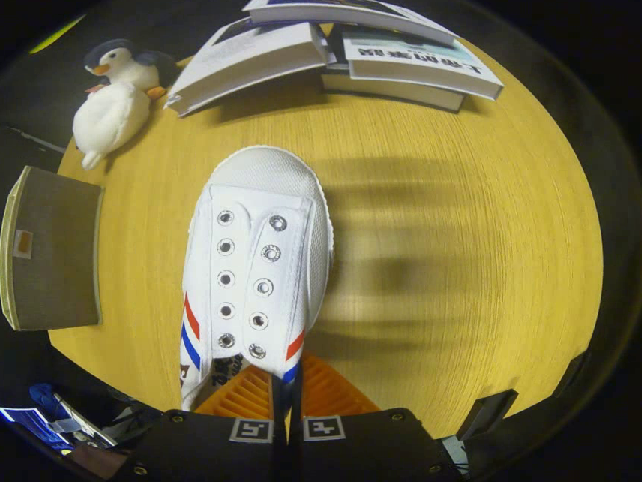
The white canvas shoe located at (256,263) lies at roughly 11cm from the camera.
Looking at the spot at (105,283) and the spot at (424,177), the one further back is the spot at (105,283).
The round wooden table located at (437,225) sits 21cm from the camera.
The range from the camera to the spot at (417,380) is 19cm.
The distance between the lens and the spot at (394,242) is 21cm.
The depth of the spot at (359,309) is 21cm.
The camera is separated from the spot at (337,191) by 23cm.
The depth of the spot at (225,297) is 11cm.
